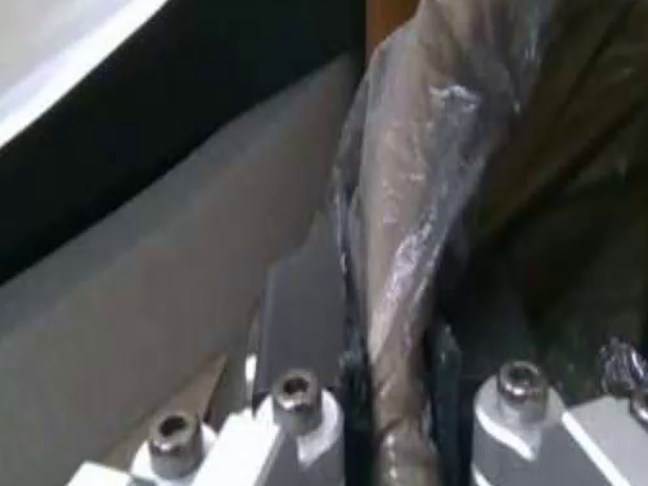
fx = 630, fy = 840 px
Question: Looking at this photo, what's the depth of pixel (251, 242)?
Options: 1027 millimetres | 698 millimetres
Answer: 698 millimetres

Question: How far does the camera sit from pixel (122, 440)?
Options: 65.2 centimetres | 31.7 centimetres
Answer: 65.2 centimetres

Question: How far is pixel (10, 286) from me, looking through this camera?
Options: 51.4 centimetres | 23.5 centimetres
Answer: 51.4 centimetres

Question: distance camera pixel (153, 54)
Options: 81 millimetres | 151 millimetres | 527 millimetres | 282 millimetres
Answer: 527 millimetres

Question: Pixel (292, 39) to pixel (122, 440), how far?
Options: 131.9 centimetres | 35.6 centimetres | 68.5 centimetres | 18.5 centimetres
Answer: 35.6 centimetres

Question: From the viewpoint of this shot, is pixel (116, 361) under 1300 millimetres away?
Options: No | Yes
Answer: Yes

